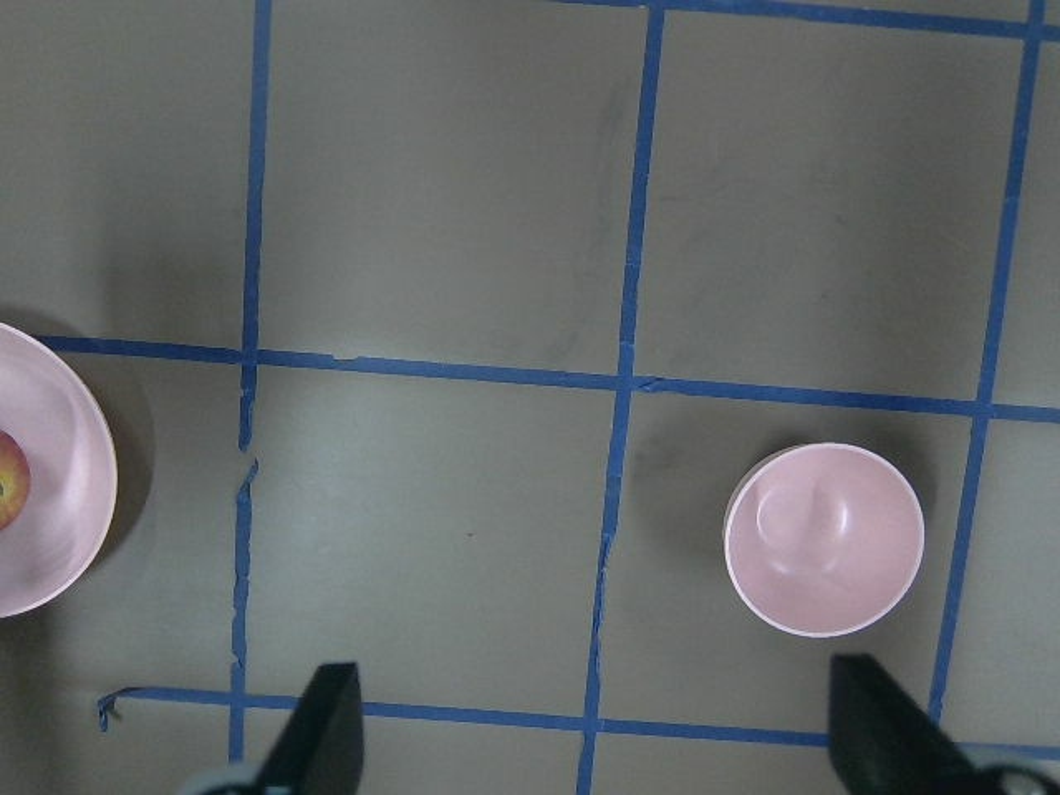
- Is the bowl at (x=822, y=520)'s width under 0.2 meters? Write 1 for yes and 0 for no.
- 1
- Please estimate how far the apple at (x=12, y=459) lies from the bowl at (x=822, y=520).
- 0.52 meters.
